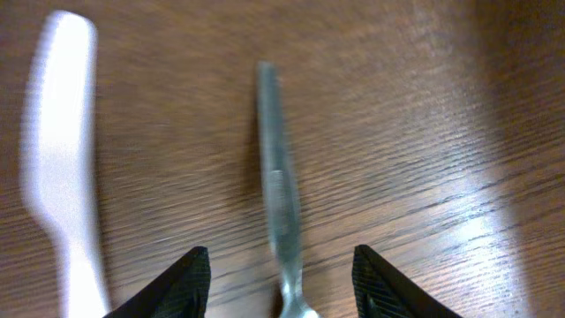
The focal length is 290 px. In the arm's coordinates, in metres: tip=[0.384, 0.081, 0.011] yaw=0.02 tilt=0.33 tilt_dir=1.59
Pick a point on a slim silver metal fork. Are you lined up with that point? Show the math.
Slim silver metal fork: pixel (277, 176)
Where the gripper would land: (281, 235)
Offset right in the picture ≈ -0.002 m
Offset up in the picture ≈ 0.024 m
Picture right, in the arm's axes = (cos(yaw), sin(yaw)) = (cos(0.02), sin(0.02)) = (1.000, 0.020)
Picture up, in the arm's axes = (-sin(yaw), cos(yaw)) = (-0.020, 1.000)
Move = offset right × picture right + offset up × picture up = -0.002 × (1.000, 0.020) + 0.024 × (-0.020, 1.000) = (-0.002, 0.024) m
Goal = tip + move = (0.384, 0.081) + (-0.002, 0.024) = (0.382, 0.105) m
Length of the move = √((-0.002)² + 0.024²) = 0.024 m
Lined up (within 0.02 m)? 0.024 ≥ 0.02, so no
